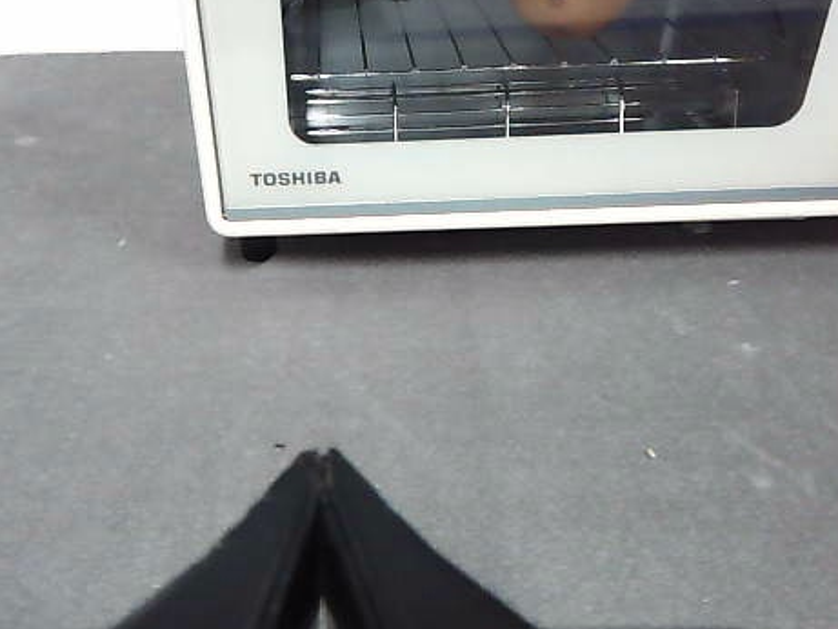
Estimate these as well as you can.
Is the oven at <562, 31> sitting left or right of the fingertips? Right
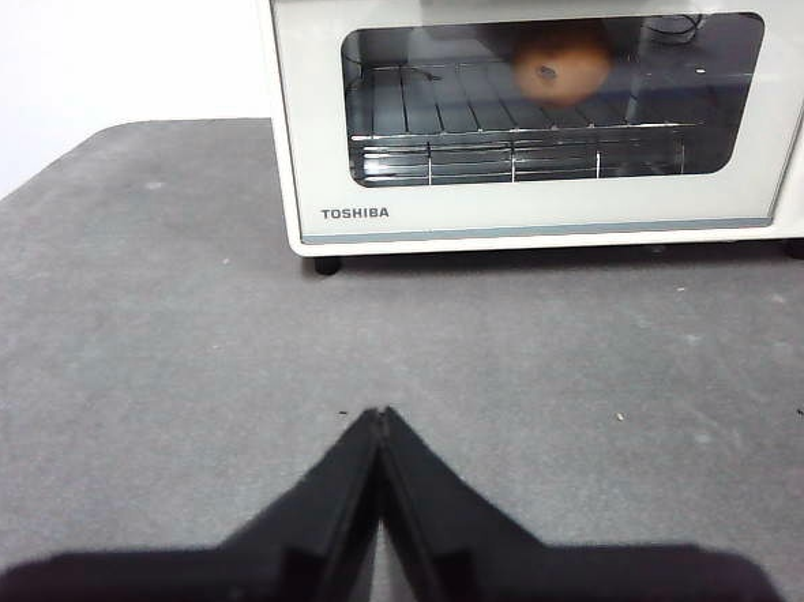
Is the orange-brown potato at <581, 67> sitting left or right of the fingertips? Right
